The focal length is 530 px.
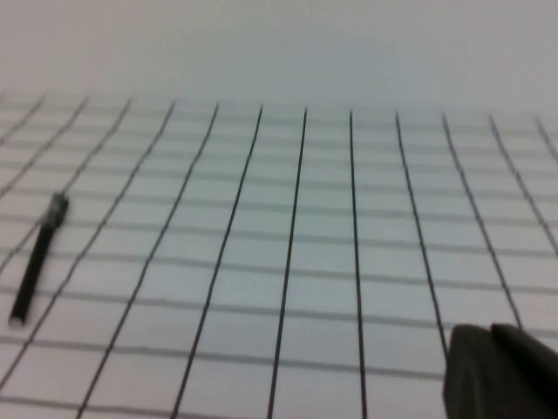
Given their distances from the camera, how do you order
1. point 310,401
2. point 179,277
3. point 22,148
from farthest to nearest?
point 22,148, point 179,277, point 310,401

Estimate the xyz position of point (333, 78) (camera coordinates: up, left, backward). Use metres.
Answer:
(0.171, -0.067, -0.633)

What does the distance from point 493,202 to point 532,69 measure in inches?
8.83

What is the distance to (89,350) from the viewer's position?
0.35 m

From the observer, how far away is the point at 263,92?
65.0 cm

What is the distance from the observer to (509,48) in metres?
0.60

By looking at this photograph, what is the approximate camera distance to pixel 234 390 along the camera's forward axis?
1.070 ft

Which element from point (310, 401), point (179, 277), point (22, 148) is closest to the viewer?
point (310, 401)

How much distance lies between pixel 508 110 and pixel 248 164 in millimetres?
323

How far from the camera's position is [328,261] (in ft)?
1.37

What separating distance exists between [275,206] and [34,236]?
201mm

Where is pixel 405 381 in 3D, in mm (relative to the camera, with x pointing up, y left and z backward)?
(-101, -81, -335)

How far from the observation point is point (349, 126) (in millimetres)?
583

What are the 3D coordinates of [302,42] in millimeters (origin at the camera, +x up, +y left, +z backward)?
(204, -29, -608)

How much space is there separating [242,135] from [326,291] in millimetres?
235

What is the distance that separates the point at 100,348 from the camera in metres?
0.35

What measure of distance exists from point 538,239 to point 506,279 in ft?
0.21

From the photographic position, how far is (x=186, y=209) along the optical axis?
0.47 m

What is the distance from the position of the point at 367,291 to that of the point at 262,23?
1.151 ft

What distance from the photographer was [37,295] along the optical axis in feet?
1.25

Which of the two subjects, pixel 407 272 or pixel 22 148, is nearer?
pixel 407 272

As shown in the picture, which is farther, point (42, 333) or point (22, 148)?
point (22, 148)

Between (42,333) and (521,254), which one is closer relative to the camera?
(42,333)
